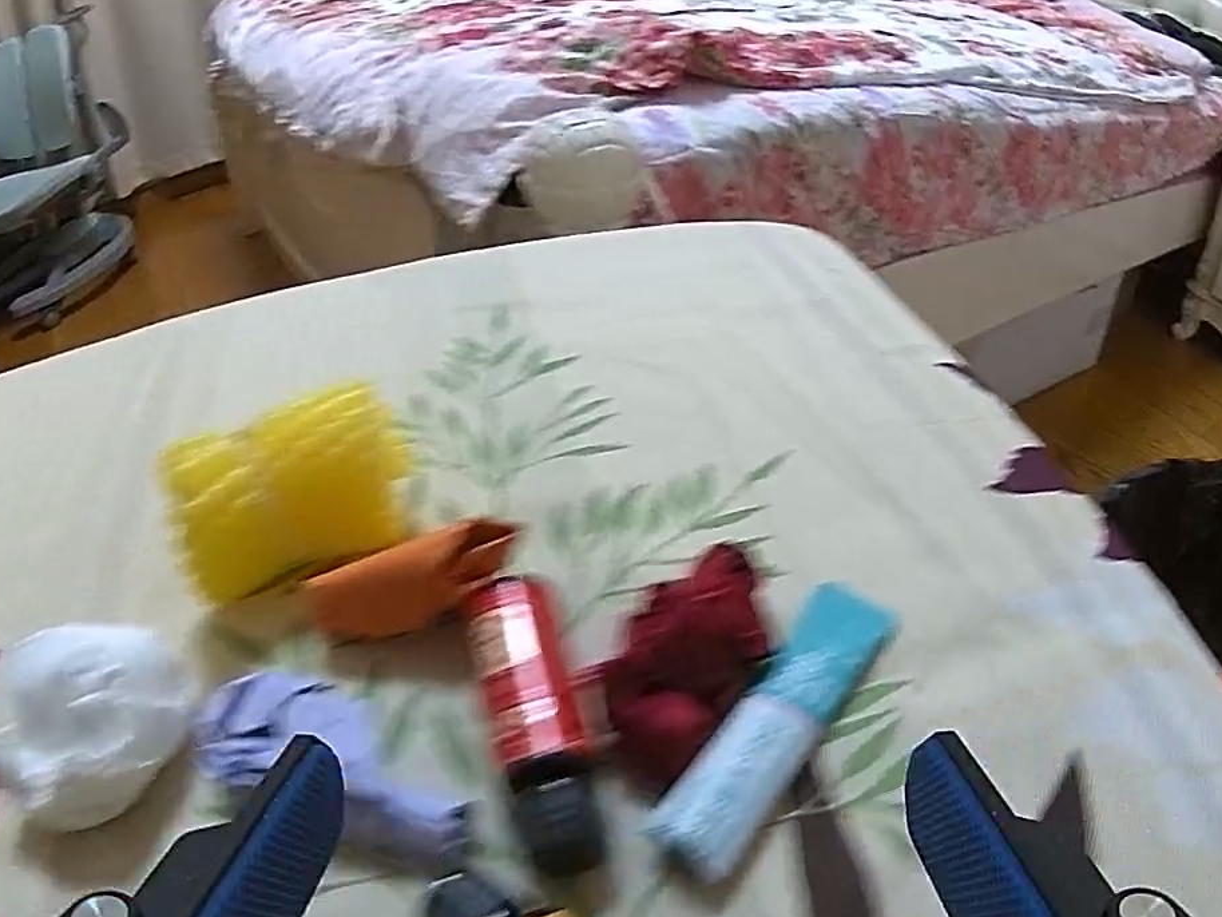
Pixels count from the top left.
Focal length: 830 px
Q1. Were the wrist camera rolled upside down about its lens axis, would the red bottle seen at (542, 743) show up to the right or left of the purple rag?
A1. left

Q2. Viewing this photo the right way up, on which side of the red bottle seen at (542, 743) does the purple rag appear: left or right?
A2. left

